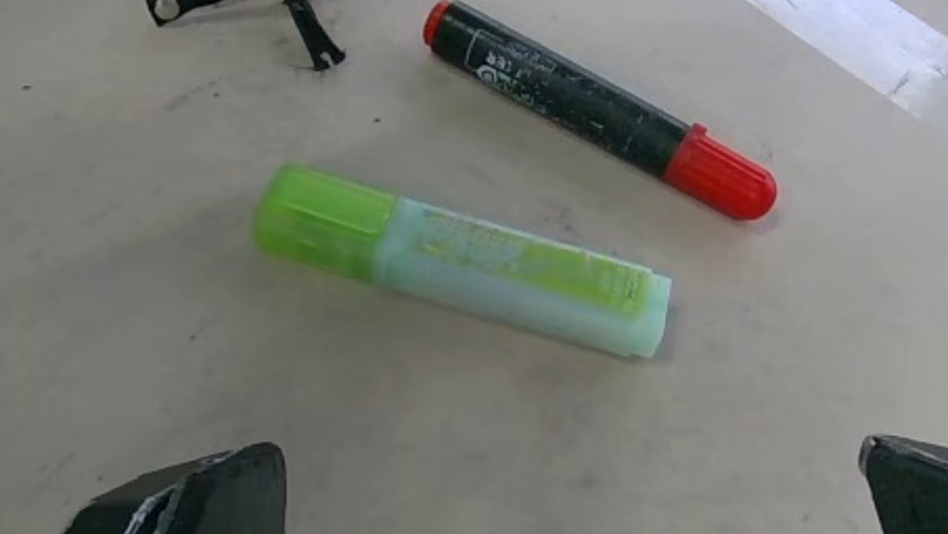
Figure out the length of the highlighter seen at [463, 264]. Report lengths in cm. Roughly 10.5 centimetres at its longest.
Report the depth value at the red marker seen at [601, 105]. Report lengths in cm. Its depth is about 23.9 centimetres.
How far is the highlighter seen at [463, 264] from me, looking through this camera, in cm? The highlighter seen at [463, 264] sits about 20.6 centimetres away.
